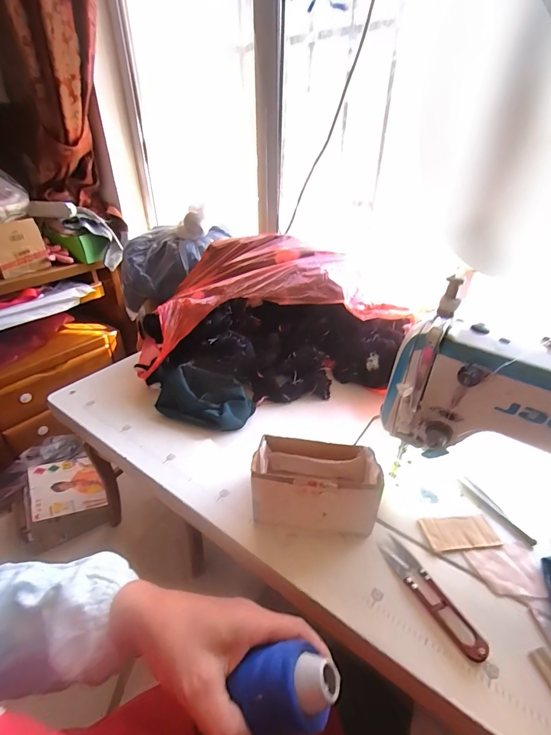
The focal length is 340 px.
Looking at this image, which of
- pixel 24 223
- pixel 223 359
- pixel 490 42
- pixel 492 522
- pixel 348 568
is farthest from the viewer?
pixel 24 223

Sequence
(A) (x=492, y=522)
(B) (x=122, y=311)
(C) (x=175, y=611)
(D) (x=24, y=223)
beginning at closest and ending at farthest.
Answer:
(C) (x=175, y=611)
(A) (x=492, y=522)
(D) (x=24, y=223)
(B) (x=122, y=311)

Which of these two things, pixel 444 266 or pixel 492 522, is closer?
pixel 492 522

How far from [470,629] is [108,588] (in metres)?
0.320

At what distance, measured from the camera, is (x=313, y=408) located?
573 millimetres

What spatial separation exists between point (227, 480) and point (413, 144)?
44.32 inches

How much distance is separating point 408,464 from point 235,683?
12.72 inches

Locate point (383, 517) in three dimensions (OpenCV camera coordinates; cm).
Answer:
(12.5, 17.4, 39.9)

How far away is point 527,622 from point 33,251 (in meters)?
1.518

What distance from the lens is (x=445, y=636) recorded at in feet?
1.007

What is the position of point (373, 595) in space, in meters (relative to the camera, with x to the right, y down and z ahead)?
(0.095, 0.220, 0.333)

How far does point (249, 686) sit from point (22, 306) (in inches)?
53.21

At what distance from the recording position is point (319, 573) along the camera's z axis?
0.348 metres

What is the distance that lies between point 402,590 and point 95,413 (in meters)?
0.499

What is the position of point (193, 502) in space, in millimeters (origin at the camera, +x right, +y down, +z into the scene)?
(-100, 166, 424)

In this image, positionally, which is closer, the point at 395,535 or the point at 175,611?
the point at 175,611

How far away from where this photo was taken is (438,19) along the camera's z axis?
2.535 feet

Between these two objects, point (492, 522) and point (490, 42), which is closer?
point (492, 522)

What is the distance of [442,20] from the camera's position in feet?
2.553

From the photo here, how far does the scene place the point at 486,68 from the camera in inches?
34.91

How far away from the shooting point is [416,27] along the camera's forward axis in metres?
0.778

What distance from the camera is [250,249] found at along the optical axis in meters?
0.730

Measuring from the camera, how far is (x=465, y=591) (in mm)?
338
